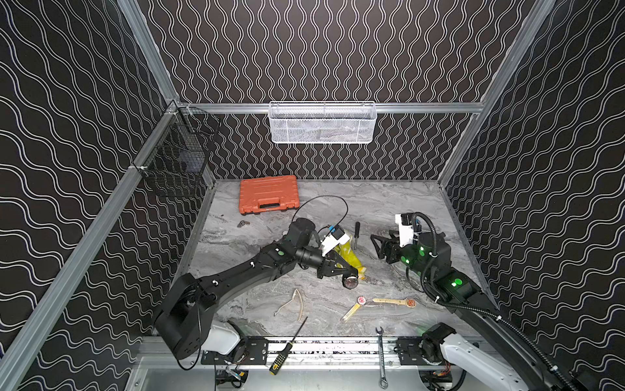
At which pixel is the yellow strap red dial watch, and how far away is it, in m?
(361, 300), 0.857 m
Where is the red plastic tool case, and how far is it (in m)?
(280, 193), 1.127 m
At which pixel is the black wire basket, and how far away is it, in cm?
(173, 162), 96.0 cm
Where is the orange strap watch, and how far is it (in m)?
(412, 303), 0.845 m
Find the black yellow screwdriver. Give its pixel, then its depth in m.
(279, 362), 0.722 m
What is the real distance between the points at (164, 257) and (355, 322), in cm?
72.6
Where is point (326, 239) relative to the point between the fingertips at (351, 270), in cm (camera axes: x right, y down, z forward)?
-7.7, -9.6, -3.4
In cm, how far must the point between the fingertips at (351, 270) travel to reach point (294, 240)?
20.7
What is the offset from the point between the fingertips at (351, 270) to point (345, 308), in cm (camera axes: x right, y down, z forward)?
-0.2, 16.4, 13.1
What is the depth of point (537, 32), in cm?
74.2
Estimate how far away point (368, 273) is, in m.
0.933
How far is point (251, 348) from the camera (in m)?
0.762
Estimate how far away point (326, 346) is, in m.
0.776
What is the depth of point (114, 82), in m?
0.664
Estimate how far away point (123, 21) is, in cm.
70.5
